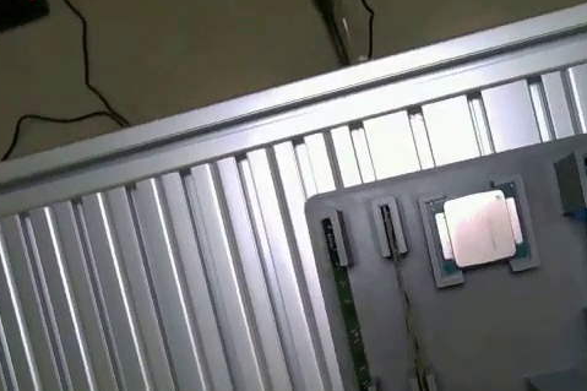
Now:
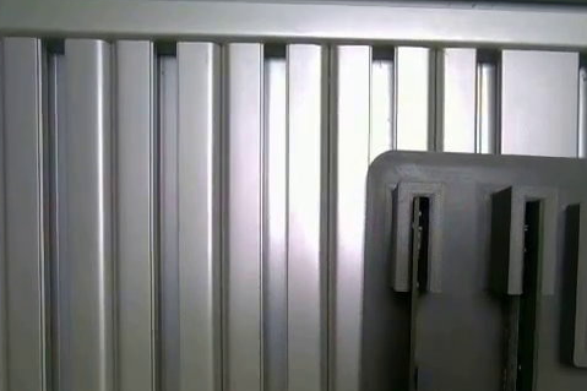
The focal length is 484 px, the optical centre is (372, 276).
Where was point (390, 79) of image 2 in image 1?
[306, 155]
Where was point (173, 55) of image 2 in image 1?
[191, 176]
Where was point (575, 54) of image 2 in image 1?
[404, 111]
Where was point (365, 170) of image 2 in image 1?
[303, 210]
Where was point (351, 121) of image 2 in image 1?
[290, 185]
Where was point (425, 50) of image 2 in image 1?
[320, 134]
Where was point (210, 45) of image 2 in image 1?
[207, 165]
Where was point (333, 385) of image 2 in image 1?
[317, 331]
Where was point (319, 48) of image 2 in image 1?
[264, 150]
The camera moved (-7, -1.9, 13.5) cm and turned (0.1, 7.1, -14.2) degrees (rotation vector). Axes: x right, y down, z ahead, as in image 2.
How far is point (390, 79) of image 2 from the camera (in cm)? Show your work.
Same point in image 1: (306, 155)
Lens distortion: small
Corrected for the turn = (306, 155) rotated by (-0.1, -7.1, 14.2) degrees = (277, 133)
Disparity in x = 277 - 390 = -113 px
Pixels from centre = 277 - 372 = -95 px
Depth = (focal length * move right - pixels from centre * move ahead) / disparity = (484 * (-7) - (-95) * 13.5) / (-113) = (-3388 - (-1282.5)) / (-113) = -2105.5 / (-113) = 18.6 cm
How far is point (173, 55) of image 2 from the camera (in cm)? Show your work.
Same point in image 1: (191, 176)
Lens distortion: small
Corrected for the turn = (191, 176) rotated by (-0.1, -7.1, 14.2) degrees = (152, 120)
Disparity in y = 120 - 55 = 65 px
Pixels from centre = 120 - 276 = -156 px
Depth = (focal length * move down - pixels from centre * move ahead) / disparity = (484 * (-1.9) - (-156) * 13.5) / 65 = (-919.6 - (-2106)) / 65 = 1186.4 / 65 = 18.3 cm
